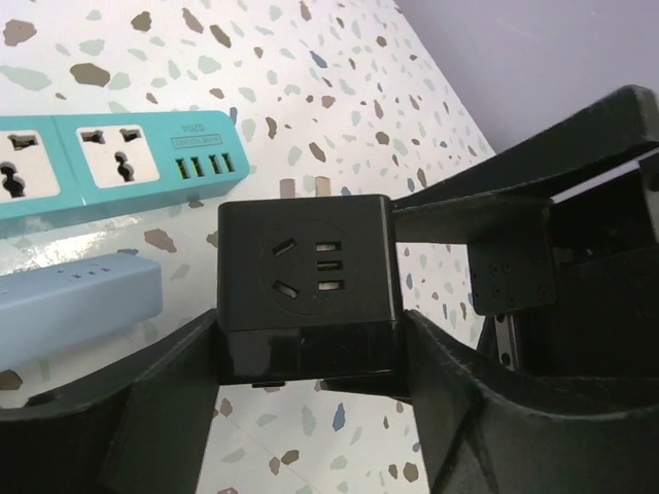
Q1. Suppose the picture is reflected across a vertical line. Would the black cube adapter then sit to the right or left of the teal power strip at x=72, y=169?
A1. Left

Q2. If you tore the picture into two strips with a vertical tear separating the teal power strip from the black cube adapter, which strip would the black cube adapter be on, the right or left strip?
A2. Right

Q3. If the black cube adapter and the teal power strip were lined up directly in front of the lens without changing how far each is from it, which would stay fully visible, the teal power strip or the black cube adapter?
A3. The black cube adapter

Q4. If the robot must leave behind whichever item appears nearer the top of the photo, which of the black cube adapter or the teal power strip does it take?
A4. The black cube adapter

